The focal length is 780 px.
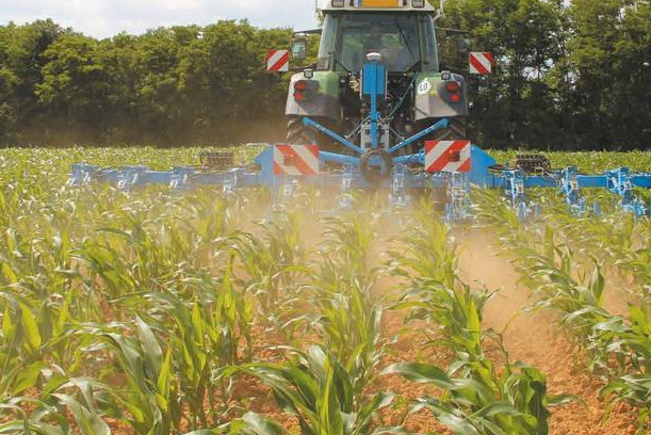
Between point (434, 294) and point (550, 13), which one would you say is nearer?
point (434, 294)

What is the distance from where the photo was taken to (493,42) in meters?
36.8

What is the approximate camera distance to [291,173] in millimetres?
7334

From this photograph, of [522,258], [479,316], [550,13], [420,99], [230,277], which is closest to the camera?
[479,316]

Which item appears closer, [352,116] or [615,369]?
[615,369]

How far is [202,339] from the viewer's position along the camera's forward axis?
2736 millimetres

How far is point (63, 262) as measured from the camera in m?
4.07

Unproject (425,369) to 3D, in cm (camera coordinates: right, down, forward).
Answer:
(29, 43, 225)

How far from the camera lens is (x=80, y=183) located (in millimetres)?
7768

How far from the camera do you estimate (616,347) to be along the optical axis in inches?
111

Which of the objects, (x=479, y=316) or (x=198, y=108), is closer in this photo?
(x=479, y=316)

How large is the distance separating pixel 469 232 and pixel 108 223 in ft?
9.46

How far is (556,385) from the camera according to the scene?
11.1ft

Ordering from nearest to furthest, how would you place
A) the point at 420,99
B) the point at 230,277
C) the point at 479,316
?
the point at 479,316 < the point at 230,277 < the point at 420,99

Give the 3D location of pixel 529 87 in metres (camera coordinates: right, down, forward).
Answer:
(9.43, -5.99, 35.28)

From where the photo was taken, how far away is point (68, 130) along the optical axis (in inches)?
1525

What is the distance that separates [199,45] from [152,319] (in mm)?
36705

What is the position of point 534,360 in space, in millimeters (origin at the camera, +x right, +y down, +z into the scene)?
(994, 679, 3703)

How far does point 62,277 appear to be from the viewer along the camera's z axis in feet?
12.4

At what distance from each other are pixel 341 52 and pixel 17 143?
109 ft

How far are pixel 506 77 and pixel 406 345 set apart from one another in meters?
34.1

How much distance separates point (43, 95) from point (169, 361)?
3899 cm

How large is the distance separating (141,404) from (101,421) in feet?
0.67
